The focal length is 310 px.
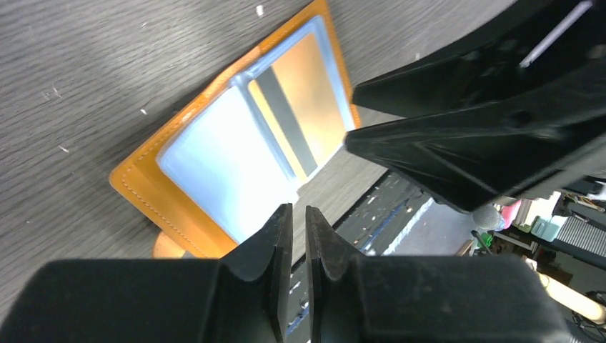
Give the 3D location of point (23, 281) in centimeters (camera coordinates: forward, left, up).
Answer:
(13.0, 11.9, -4.6)

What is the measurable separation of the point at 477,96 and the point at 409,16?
0.13 m

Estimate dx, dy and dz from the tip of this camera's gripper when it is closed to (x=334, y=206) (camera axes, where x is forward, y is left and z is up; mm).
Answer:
(130, -31, -12)

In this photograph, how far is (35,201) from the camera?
0.12 m

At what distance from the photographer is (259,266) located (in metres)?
0.07

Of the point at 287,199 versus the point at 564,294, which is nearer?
the point at 287,199

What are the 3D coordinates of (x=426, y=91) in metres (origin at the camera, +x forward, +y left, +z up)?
(0.178, -0.072, 0.047)

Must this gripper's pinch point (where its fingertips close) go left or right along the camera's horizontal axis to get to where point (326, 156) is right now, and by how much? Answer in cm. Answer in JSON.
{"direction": "right", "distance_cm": 2.1}

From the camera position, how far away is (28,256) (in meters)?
0.13

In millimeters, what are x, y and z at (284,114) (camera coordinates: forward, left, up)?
(189, 12, 35)

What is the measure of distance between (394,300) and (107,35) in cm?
14.3

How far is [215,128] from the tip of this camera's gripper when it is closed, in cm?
5.7

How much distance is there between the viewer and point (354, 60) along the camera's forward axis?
23.2cm

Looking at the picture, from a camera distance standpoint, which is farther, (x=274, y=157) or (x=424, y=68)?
(x=274, y=157)

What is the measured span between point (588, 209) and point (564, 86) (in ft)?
4.93

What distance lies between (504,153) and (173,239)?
0.17 meters

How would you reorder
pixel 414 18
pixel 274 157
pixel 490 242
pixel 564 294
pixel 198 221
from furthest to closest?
pixel 490 242 > pixel 564 294 > pixel 414 18 > pixel 274 157 > pixel 198 221

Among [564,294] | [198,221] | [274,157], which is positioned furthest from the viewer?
[564,294]

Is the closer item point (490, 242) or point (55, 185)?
point (55, 185)

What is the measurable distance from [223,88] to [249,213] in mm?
77

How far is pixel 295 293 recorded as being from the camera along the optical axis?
28.3 cm

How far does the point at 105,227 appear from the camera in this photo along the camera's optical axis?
146 mm

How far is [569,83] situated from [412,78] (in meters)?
0.07

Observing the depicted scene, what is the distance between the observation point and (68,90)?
119 mm

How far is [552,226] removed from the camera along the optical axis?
447.8cm

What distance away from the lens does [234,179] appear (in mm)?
173

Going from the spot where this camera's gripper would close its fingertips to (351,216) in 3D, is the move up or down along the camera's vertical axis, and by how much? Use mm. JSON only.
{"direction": "down", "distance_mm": 26}
